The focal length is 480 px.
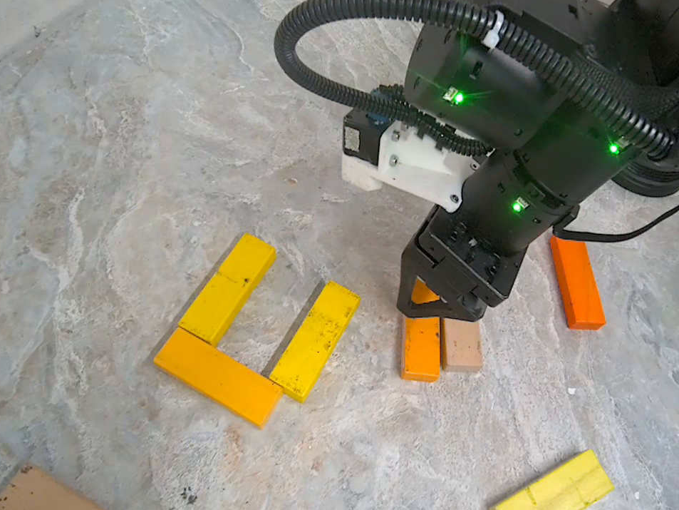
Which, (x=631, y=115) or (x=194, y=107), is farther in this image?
(x=194, y=107)

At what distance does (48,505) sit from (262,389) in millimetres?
137

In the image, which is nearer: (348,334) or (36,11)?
(348,334)

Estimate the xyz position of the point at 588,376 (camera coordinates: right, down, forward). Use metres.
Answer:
(0.209, 0.095, 0.376)

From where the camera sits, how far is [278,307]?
0.392 meters

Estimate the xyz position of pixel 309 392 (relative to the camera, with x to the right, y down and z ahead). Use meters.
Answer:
(-0.020, 0.094, 0.352)

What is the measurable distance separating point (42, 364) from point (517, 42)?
14.23 inches

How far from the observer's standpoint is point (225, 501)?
1.056ft

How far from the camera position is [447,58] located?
198mm

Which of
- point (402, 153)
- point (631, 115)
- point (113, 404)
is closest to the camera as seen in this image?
point (631, 115)

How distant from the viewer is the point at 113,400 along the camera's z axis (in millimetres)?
351

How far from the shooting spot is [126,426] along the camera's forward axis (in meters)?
0.343

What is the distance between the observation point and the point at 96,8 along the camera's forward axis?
0.549 metres

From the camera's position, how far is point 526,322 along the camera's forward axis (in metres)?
0.396

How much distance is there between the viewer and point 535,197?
258 millimetres

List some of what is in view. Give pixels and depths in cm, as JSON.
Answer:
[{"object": "tan block", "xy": [462, 344], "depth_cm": 37.3}]

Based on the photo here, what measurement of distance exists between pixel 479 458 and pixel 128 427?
24.7 centimetres

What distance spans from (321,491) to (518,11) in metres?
0.291
